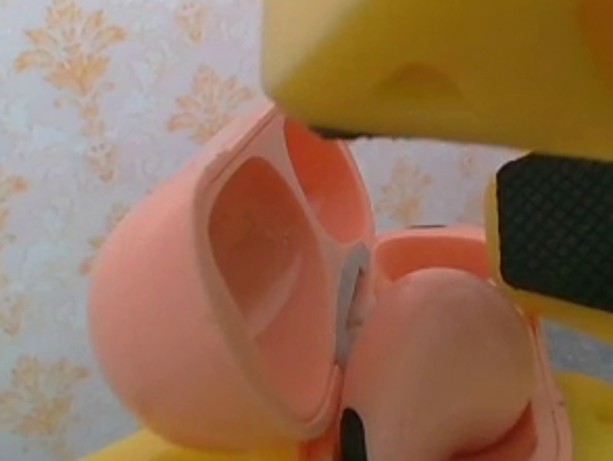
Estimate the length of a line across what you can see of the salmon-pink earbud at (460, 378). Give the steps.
Physical span ≈ 1.5 cm
Endpoints: (345, 378), (532, 378)
Span in the image = 532 − 345 = 187 px
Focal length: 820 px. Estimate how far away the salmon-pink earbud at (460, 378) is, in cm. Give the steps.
Depth = focal length × physical span / span in the image = 820 × 1.5 / 187 = 6.6 cm
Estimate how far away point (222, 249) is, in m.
0.062
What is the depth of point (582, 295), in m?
0.079
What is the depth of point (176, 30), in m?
0.474
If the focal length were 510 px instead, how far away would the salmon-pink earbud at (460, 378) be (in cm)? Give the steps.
Depth = focal length × physical span / span in the image = 510 × 1.5 / 187 = 4.1 cm
